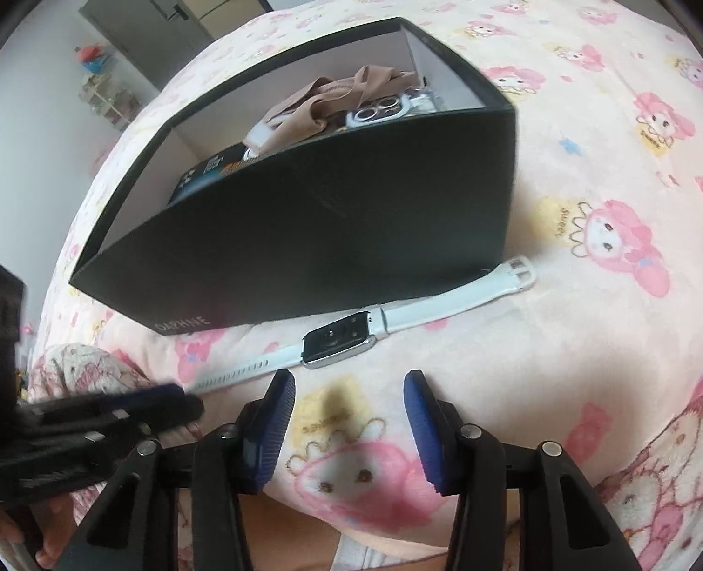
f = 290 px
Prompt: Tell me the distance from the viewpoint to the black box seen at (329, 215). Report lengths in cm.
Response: 11.3

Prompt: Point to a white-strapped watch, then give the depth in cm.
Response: (338, 339), 14.5 cm

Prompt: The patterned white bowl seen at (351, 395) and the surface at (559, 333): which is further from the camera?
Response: Patterned white bowl not visible.

